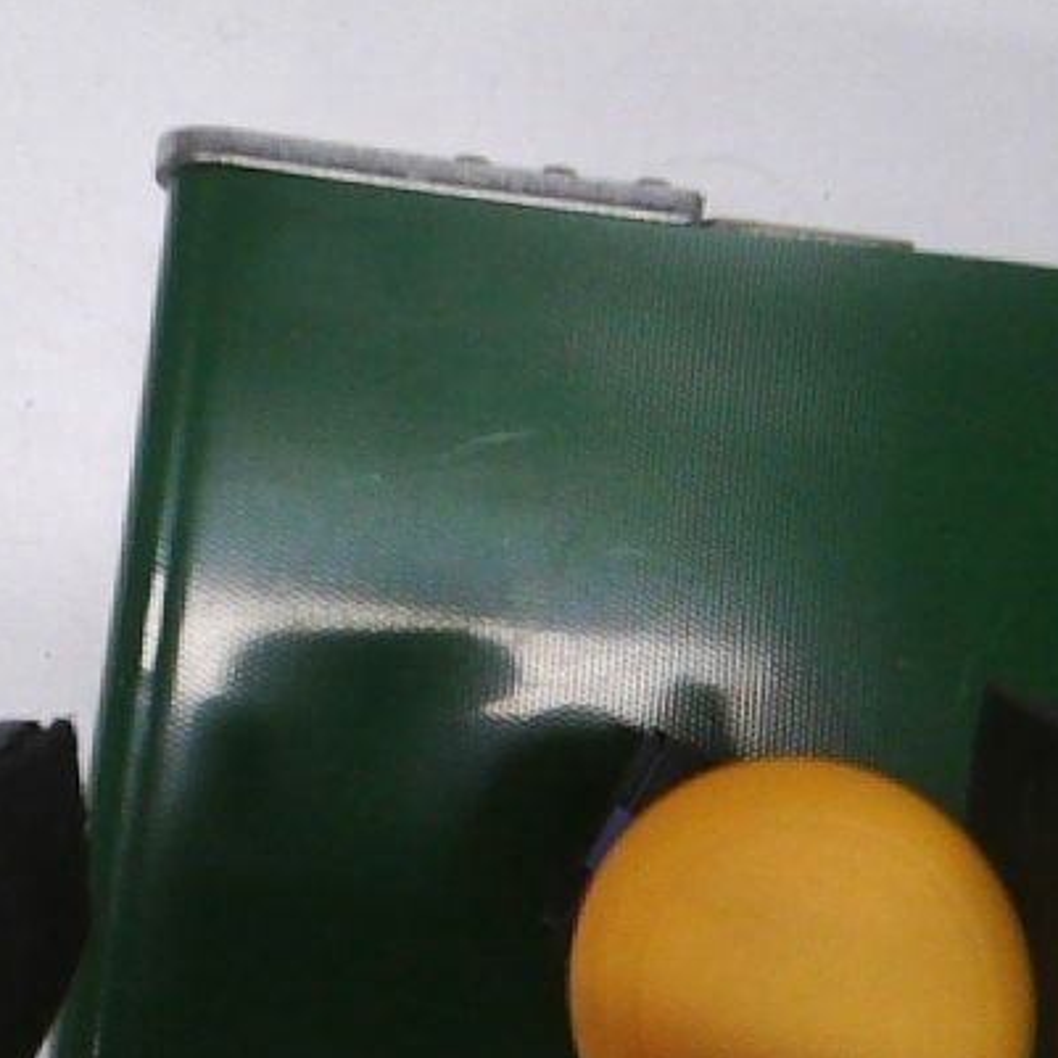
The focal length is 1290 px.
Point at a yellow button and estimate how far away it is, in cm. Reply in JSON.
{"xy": [800, 980], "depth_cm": 10.3}
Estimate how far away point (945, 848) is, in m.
0.107
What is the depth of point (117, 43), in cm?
25.8
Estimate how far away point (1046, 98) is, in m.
0.270
